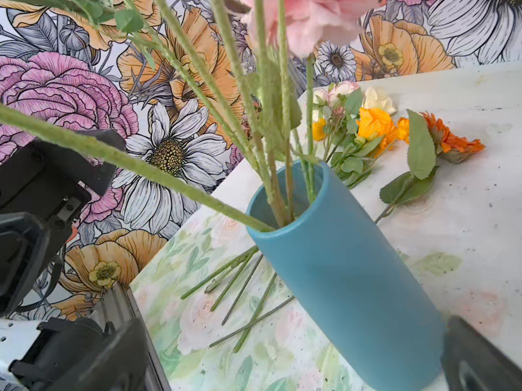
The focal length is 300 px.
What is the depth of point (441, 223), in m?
0.377
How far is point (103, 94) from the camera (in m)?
0.684
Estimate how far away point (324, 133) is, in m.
0.663
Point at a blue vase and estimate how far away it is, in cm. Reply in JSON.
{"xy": [333, 257], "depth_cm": 19.2}
